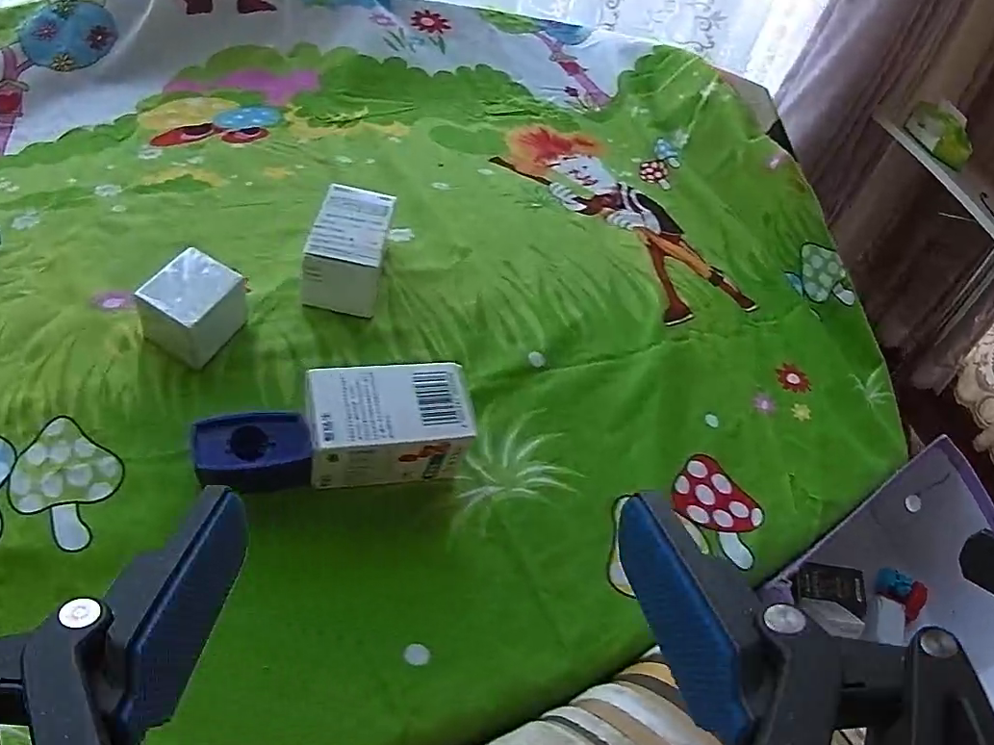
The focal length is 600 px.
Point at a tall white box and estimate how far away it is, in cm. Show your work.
Location: (348, 262)
Edges: (306, 242), (383, 258)
Span in the image = √((383 - 306)² + (258 - 242)²) = 79 px
Real span ≈ 4.2 cm
Depth = focal length × real span / span in the image = 600 × 4.2 / 79 = 31.9 cm
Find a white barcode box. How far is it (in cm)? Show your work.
Location: (387, 425)
Edges: (308, 429), (475, 420)
Span in the image = √((475 - 308)² + (429 - 420)²) = 167 px
Real span ≈ 6.9 cm
Depth = focal length × real span / span in the image = 600 × 6.9 / 167 = 24.8 cm
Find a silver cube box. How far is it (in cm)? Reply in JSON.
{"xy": [191, 319], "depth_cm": 26.1}
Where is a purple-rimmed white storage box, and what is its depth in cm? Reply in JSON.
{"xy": [921, 517], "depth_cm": 39.2}
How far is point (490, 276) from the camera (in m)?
0.38
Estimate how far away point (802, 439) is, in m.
0.34
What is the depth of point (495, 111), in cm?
55.3
